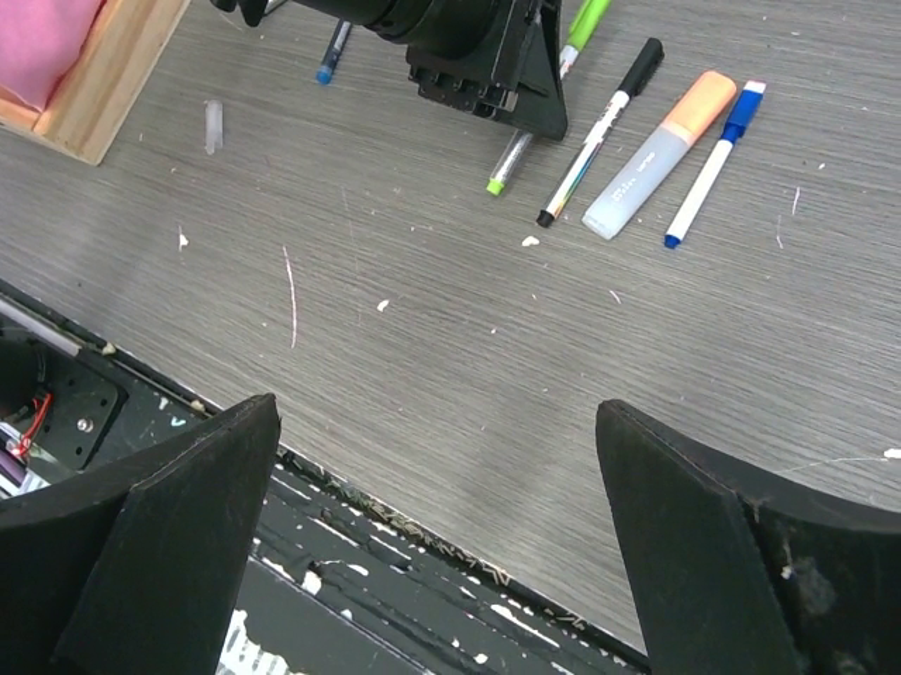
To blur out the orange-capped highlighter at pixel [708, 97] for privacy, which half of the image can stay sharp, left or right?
left
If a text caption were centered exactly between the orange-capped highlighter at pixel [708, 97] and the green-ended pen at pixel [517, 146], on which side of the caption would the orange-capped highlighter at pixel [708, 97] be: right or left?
right
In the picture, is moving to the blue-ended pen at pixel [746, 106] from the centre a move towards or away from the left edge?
away from
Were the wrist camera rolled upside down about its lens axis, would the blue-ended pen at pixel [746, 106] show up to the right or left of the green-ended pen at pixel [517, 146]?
left
